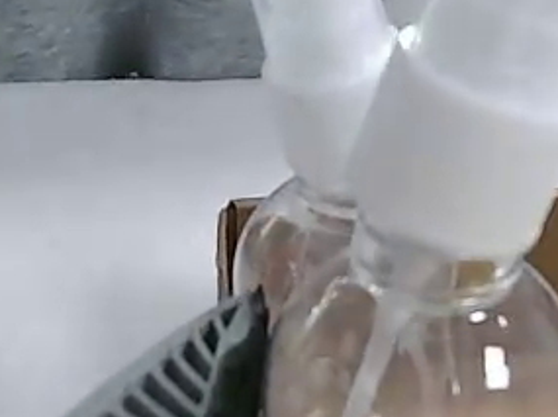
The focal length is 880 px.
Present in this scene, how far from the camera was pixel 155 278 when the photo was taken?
28.7cm

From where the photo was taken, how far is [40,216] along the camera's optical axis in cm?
30.9

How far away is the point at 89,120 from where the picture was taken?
0.359m

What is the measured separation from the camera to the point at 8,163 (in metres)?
0.333

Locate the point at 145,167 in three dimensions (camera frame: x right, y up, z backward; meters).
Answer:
(-0.050, 0.016, -0.336)

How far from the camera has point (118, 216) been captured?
1.022 ft

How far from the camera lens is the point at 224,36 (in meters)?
0.380

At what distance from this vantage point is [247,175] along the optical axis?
1.099ft

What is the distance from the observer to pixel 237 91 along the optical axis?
1.265 ft

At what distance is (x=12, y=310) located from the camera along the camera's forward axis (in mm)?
272
